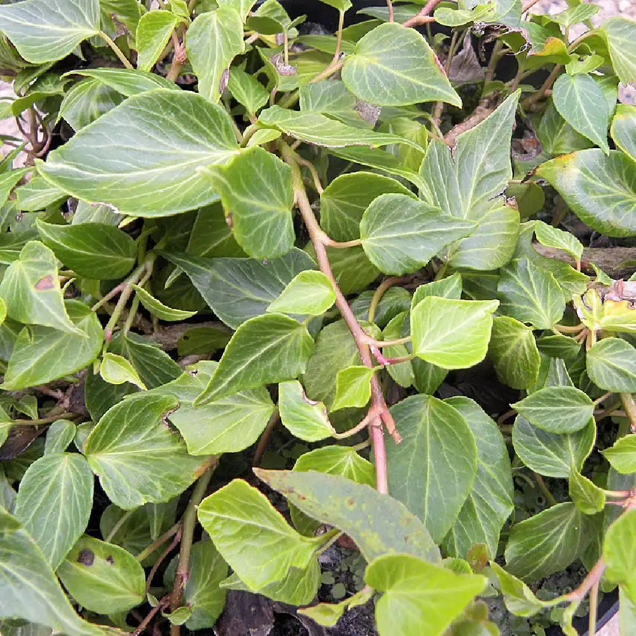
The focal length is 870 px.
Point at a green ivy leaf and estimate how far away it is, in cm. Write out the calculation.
Pixel: (142, 159)
Edge pixels: (47, 178), (234, 134)
Span in pixels = sqrt((234 - 47)**2 + (178 - 134)**2) = 192 px
Actual span ~ 6.0 cm
Depth = focal length * actual span / span in pixels = 870 * 6.0 / 192 = 27.2 cm
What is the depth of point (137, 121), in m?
0.27
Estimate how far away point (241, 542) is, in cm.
25.2
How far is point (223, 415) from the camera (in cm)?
29.4
